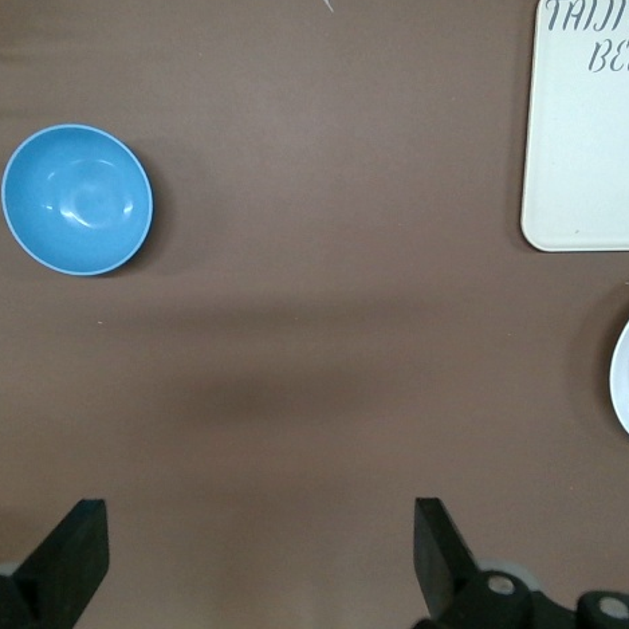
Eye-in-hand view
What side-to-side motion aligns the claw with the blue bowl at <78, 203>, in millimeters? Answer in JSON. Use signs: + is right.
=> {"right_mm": -203}
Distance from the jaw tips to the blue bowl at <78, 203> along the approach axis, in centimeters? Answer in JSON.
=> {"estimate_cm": 36}
